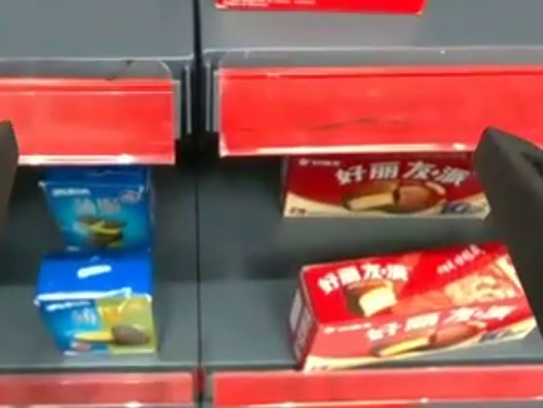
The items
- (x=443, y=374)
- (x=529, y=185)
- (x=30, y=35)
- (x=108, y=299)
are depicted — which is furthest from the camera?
(x=443, y=374)

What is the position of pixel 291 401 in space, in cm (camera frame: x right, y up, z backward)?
(1.9, -20.3, -63.8)

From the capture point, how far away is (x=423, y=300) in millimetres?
548

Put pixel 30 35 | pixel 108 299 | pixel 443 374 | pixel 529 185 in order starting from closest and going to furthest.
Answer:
pixel 529 185 < pixel 30 35 < pixel 108 299 < pixel 443 374

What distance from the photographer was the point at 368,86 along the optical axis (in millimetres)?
279

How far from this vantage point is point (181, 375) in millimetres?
610

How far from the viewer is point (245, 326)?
0.633m

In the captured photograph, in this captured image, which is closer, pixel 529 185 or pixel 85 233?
pixel 529 185

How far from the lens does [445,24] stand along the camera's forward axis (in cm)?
29.2

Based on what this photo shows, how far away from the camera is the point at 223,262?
67.0 centimetres

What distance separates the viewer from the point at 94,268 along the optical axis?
1.690 feet

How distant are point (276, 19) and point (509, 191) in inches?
7.65

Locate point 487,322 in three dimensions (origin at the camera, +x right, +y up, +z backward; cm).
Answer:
(20.0, -11.0, -59.3)

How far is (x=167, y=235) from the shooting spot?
68.2 centimetres

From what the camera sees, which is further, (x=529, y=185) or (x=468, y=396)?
(x=468, y=396)

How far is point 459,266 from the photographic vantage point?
56.8cm

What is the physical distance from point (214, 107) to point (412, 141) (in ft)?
0.321

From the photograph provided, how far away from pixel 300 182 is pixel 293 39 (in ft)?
1.270

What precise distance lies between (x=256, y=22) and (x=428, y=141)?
0.333 ft

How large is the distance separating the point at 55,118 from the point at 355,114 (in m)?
0.139

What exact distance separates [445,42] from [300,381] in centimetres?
42.5

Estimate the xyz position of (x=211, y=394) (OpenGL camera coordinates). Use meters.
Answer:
(-0.063, -0.195, -0.628)

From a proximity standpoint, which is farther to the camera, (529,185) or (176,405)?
(176,405)
